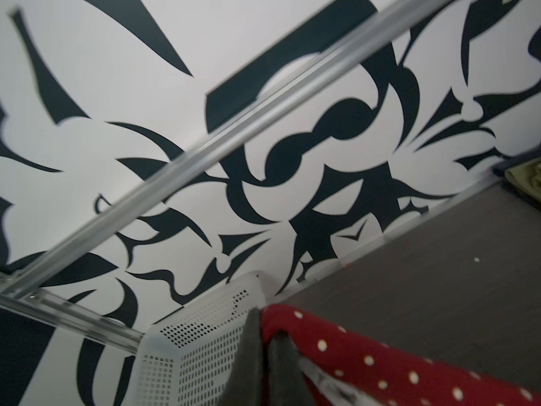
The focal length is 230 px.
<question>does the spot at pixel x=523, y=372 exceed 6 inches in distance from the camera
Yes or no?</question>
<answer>yes</answer>
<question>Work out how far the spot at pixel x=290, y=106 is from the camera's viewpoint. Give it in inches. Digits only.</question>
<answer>12.9</answer>
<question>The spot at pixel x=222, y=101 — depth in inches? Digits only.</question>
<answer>12.8</answer>
